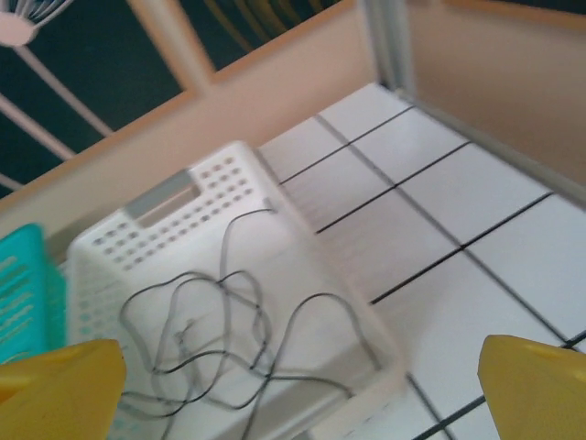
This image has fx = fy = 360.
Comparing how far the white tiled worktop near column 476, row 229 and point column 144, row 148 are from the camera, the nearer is the white tiled worktop near column 476, row 229.
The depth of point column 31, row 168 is 43.0 cm.
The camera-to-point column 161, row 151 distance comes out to 48.1 cm.
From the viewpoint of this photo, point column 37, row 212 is 46.1 cm away.
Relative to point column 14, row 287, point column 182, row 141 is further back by 9.0 cm.
